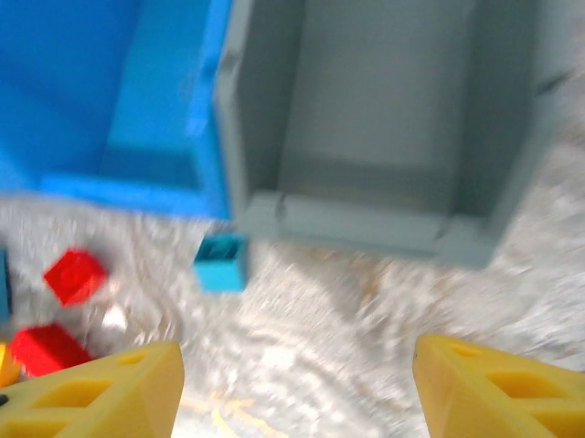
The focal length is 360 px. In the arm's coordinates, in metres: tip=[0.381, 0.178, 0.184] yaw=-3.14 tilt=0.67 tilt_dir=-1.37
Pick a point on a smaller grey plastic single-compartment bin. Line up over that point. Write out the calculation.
Smaller grey plastic single-compartment bin: pixel (387, 127)
Where the gripper would land: (332, 317)
Gap right in the picture ≈ 0.046 m
Gap up in the picture ≈ 0.139 m
Picture right, in the arm's axes = (cos(yaw), sin(yaw)) = (cos(-3.14), sin(-3.14)) = (-1.000, -0.002)
Picture up, in the arm's axes = (-sin(yaw), cos(yaw)) = (0.002, -1.000)
Move = gap right · picture right + gap up · picture up = 0.046 · (-1.000, -0.002) + 0.139 · (0.002, -1.000) = (-0.046, -0.139) m
Goal = tip + move = (0.381, 0.178) + (-0.046, -0.139) = (0.335, 0.039) m
Length of the move = √((-0.046)² + (-0.139)²) = 0.146 m
Lined up already (within 0.02 m)? 0.146 ≥ 0.02, so no
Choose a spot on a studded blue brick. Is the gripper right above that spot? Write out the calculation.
Studded blue brick: pixel (220, 262)
Where the gripper would land: (332, 317)
Gap right in the picture ≈ -0.073 m
Gap up in the picture ≈ 0.039 m
Picture right, in the arm's axes = (cos(yaw), sin(yaw)) = (cos(-3.14), sin(-3.14)) = (-1.000, -0.002)
Picture up, in the arm's axes = (-sin(yaw), cos(yaw)) = (0.002, -1.000)
Move = gap right · picture right + gap up · picture up = -0.073 · (-1.000, -0.002) + 0.039 · (0.002, -1.000) = (0.073, -0.039) m
Goal = tip + move = (0.381, 0.178) + (0.073, -0.039) = (0.454, 0.139) m
Length of the move = √(0.073² + (-0.039)²) = 0.083 m
Lined up (within 0.02 m)? 0.083 ≥ 0.02, so no
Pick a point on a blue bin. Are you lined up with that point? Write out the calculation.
Blue bin: pixel (106, 79)
Where the gripper would land: (332, 317)
Gap right in the picture ≈ -0.175 m
Gap up in the picture ≈ 0.190 m
Picture right, in the arm's axes = (cos(yaw), sin(yaw)) = (cos(-3.14), sin(-3.14)) = (-1.000, -0.002)
Picture up, in the arm's axes = (-sin(yaw), cos(yaw)) = (0.002, -1.000)
Move = gap right · picture right + gap up · picture up = -0.175 · (-1.000, -0.002) + 0.190 · (0.002, -1.000) = (0.175, -0.190) m
Goal = tip + move = (0.381, 0.178) + (0.175, -0.190) = (0.556, -0.012) m
Length of the move = √(0.175² + (-0.190)²) = 0.258 m
Lined up (within 0.02 m)? 0.258 ≥ 0.02, so no
